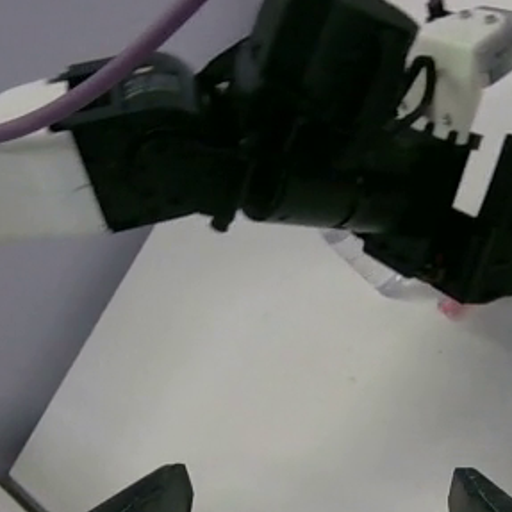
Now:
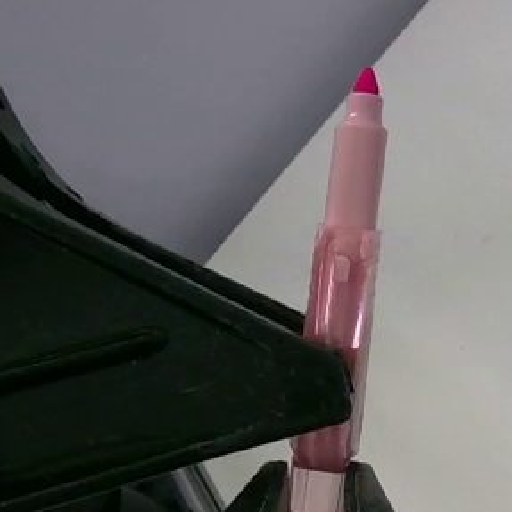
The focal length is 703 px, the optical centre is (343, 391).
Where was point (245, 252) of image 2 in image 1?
[87, 373]
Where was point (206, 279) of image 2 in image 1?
moved
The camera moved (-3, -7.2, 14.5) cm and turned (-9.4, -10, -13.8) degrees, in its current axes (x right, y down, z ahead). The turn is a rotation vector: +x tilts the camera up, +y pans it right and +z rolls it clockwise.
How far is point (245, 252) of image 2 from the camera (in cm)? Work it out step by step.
Match in image 1: (87, 373)
Lens distortion: small
Corrected for the turn = (87, 373) rotated by (9.4, 10, 13.8) degrees = (239, 215)
Parallax in y = 215 - 252 = -37 px
Pixels from centre = 215 - 391 = -176 px
Depth = (focal length * move down - pixels from centre * move ahead) / parallax = (703 * (-7.2) - (-176) * 14.5) / (-37) = (-5061.6 - (-2552)) / (-37) = -2509.6 / (-37) = 67.8 cm
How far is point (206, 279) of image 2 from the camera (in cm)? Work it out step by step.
Match in image 1: it moved, so can't triangulate
Estimated depth ≈ 15.8 cm
